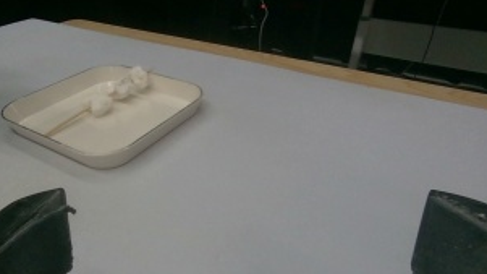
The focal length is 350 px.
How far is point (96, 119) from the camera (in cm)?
34.0
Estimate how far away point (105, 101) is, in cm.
35.6
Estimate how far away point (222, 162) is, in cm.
28.5
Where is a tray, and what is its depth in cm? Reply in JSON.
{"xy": [105, 158], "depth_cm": 26.5}
